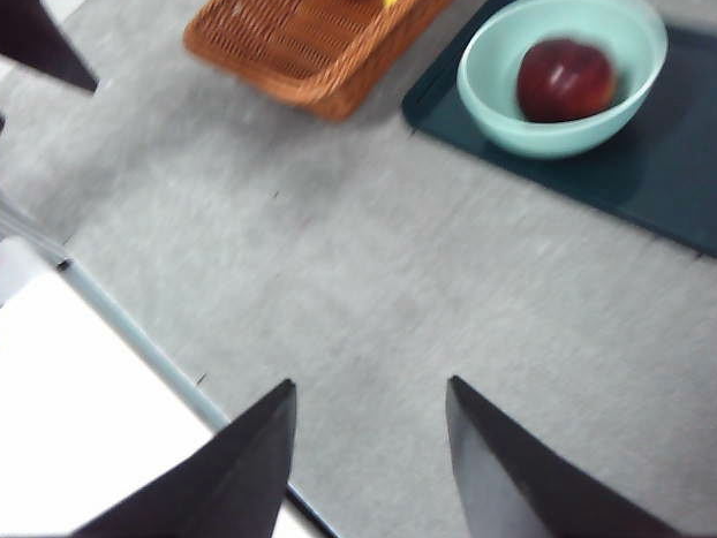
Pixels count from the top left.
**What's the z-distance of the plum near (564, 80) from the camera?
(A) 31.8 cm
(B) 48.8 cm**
(A)

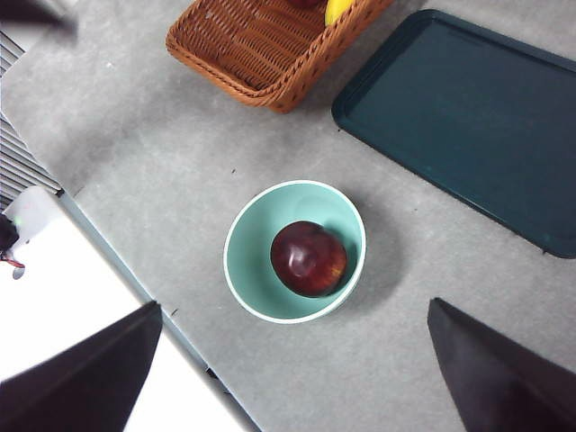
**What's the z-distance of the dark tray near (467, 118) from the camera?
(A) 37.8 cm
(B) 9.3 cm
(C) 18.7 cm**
(A)

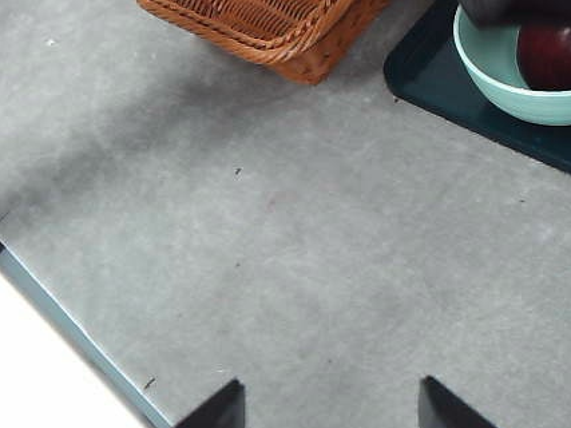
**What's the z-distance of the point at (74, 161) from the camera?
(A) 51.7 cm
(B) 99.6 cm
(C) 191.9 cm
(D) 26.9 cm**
(A)

